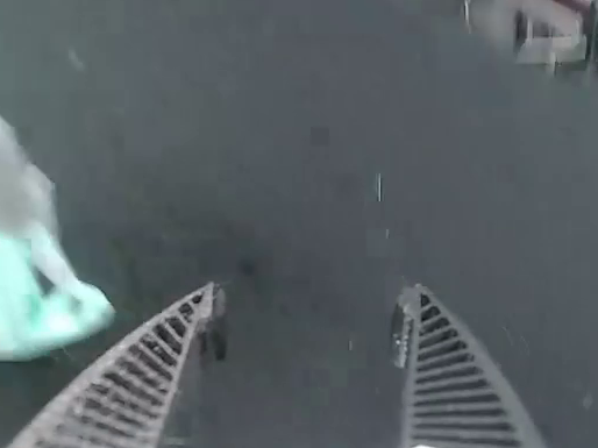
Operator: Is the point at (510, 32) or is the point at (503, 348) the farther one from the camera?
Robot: The point at (510, 32)
